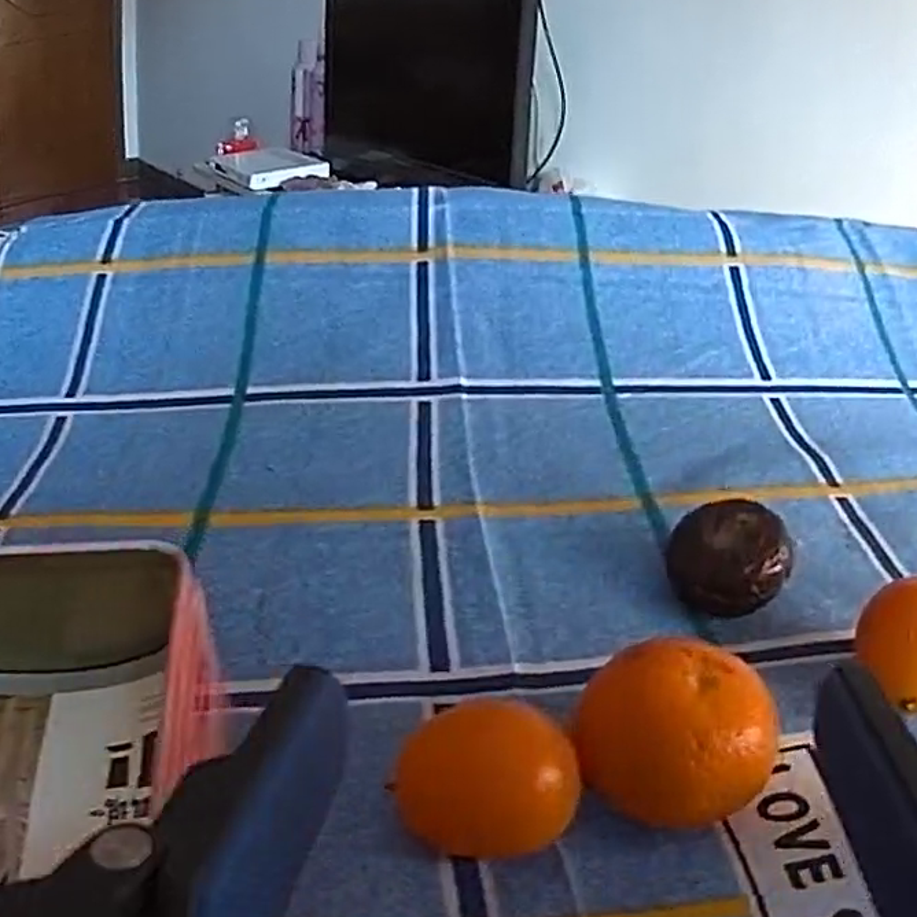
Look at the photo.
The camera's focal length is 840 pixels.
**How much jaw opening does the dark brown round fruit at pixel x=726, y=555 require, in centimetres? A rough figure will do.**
4cm, roughly.

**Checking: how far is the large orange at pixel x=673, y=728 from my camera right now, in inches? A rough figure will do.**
7in.

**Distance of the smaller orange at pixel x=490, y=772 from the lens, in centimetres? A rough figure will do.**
The depth is 16cm.

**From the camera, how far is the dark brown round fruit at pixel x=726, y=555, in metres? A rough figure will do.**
Depth: 0.24m.

